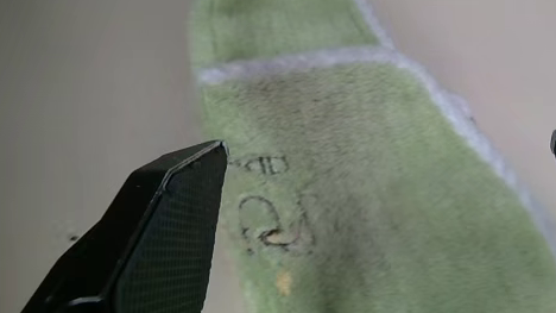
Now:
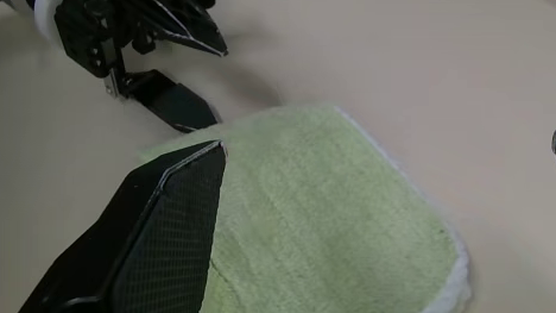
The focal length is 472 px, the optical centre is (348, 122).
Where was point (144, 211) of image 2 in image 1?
on the gripper
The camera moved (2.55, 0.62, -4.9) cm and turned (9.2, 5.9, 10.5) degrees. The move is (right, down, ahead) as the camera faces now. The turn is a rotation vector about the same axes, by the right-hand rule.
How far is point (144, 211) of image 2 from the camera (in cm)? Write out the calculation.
Match in image 1: it moves with the camera, so can't triangulate
Depth ≈ 6.6 cm
